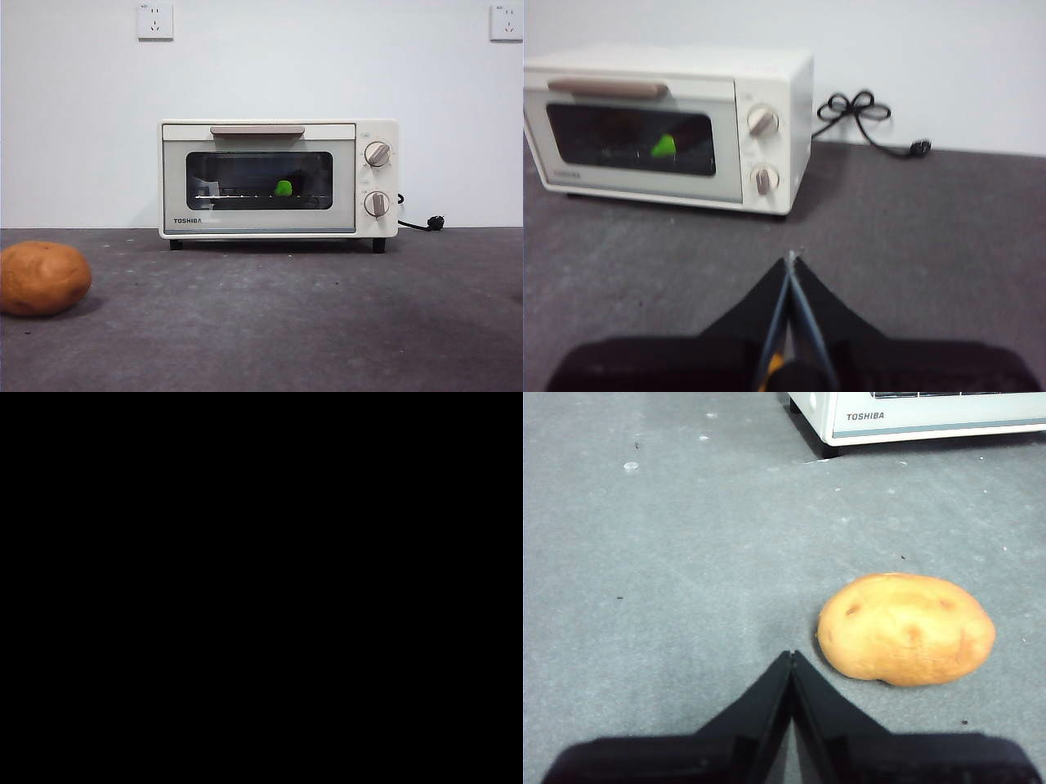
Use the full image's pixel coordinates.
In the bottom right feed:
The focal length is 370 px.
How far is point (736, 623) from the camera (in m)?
0.250
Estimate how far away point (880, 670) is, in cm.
19.7
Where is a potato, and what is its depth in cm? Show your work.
Position in the image: (906, 629)
Edge pixels: (818, 618), (993, 641)
Apparent span = sqrt((993 - 818)^2 + (641 - 618)^2) = 177 px
Physical span ≈ 9.3 cm
Distance = focal length * physical span / apparent span = 370 * 9.3 / 177 = 19.4 cm
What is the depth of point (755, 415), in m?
0.502
